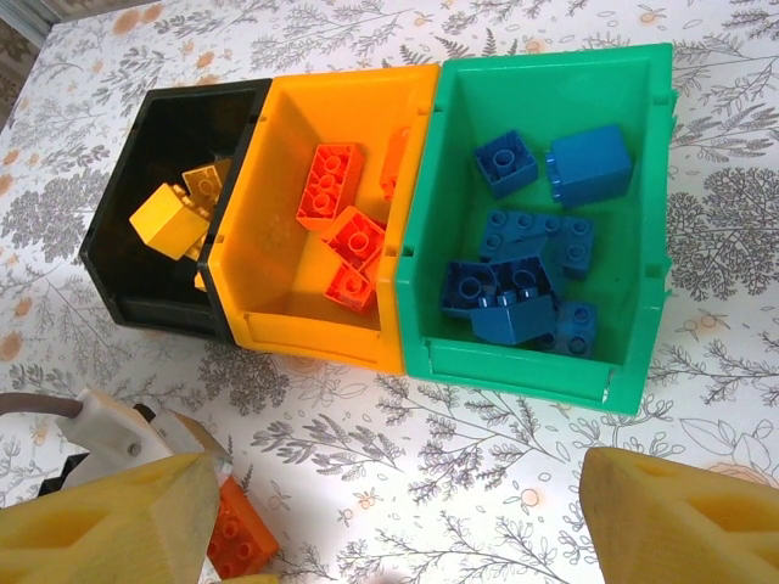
Operator: Judging by the picture, is the gripper right of the black bin at [188, 128] or left of it?
Robot: Right.
Operator: The black bin at [188, 128] is fixed in place; which horizontal direction should the blue lego at [588, 163] be shifted to reach it?
Robot: Left.
Operator: To line up with the orange-yellow bin at [272, 267], should the gripper slide right or left?
Robot: Left.
Operator: Up or down: which image direction moves the gripper away from the black bin at [188, 128]?
Robot: Down.
Operator: Would the gripper's fingertips be past the black bin at [188, 128] after a 60cm push forward? (yes/no)
Robot: Yes.
